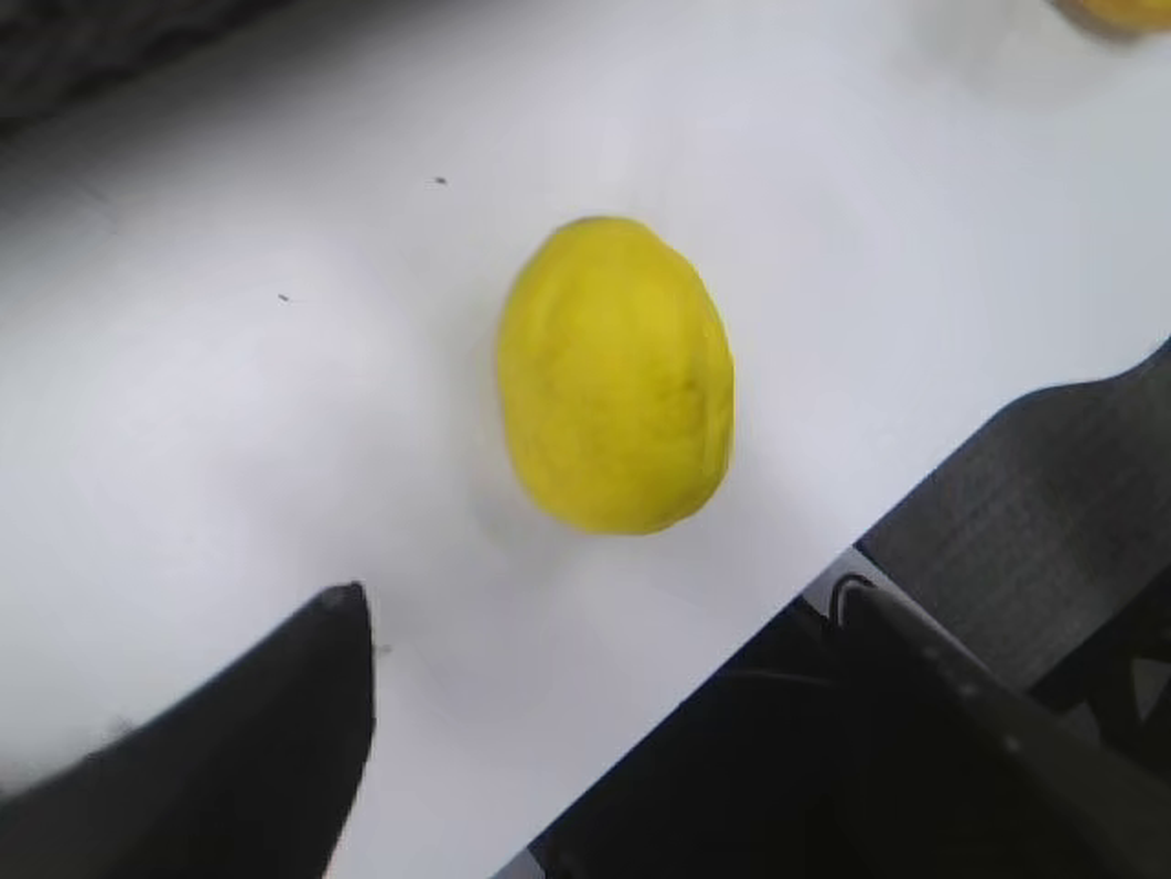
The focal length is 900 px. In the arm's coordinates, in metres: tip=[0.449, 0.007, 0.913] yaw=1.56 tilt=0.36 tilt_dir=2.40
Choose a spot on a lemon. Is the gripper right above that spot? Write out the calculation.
Lemon: pixel (612, 347)
Going straight down, the gripper lands at: (480, 479)
Error right in the picture: about 0.022 m
Error up in the picture: about 0.040 m
Picture right, in the arm's axes = (cos(yaw), sin(yaw)) = (cos(1.56), sin(1.56)) = (0.011, 1.000)
Picture up, in the arm's axes = (-sin(yaw), cos(yaw)) = (-1.000, 0.011)
Move = error right * picture right + error up * picture up = 0.022 * (0.011, 1.000) + 0.040 * (-1.000, 0.011) = (-0.040, 0.022) m
Goal = tip + move = (0.449, 0.007) + (-0.040, 0.022) = (0.409, 0.029) m
Length of the move = sqrt((-0.040)^2 + 0.022^2) = 0.046 m
Lined up (within 0.02 m)? 0.046 >= 0.02, so no
